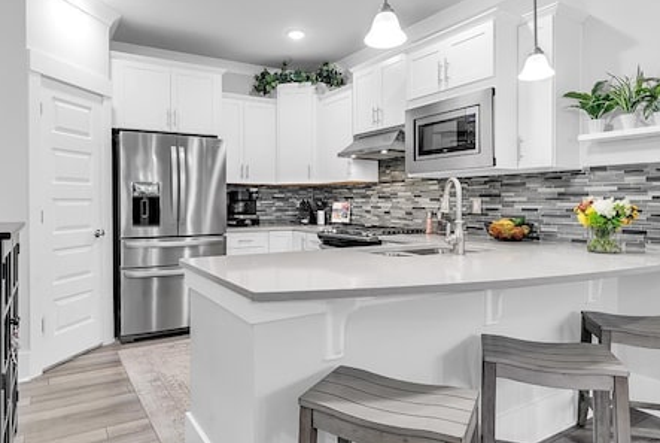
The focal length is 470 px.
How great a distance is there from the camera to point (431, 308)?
1.91 metres

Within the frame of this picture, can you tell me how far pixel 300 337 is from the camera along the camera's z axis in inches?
63.0

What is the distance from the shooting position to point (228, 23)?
3978mm

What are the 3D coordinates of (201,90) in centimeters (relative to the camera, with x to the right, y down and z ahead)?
(-120, -123, 434)

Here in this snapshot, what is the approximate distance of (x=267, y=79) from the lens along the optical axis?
5052mm

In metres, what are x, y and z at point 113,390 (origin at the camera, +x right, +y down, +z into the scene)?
(-1.34, 1.04, 2.91)

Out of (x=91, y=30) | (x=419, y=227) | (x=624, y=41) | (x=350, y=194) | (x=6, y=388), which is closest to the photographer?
(x=6, y=388)

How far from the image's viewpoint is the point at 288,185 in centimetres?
539

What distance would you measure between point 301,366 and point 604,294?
187cm

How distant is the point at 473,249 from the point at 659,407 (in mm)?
1085

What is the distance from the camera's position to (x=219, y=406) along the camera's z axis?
181cm

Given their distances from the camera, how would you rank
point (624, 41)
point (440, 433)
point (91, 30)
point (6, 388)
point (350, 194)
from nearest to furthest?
point (440, 433)
point (6, 388)
point (624, 41)
point (91, 30)
point (350, 194)

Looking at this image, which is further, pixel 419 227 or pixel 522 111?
pixel 419 227

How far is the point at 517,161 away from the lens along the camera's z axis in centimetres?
306

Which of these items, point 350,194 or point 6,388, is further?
point 350,194

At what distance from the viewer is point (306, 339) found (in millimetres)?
1614

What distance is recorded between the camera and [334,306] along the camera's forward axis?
1.61 meters

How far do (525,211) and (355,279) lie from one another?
7.25 feet

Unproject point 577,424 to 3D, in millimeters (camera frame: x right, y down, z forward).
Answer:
(1237, 1015, 2491)

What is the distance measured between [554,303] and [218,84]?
11.3ft

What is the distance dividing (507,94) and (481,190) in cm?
84

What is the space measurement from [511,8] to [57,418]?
384 cm

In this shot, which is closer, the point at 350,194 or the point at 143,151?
the point at 143,151
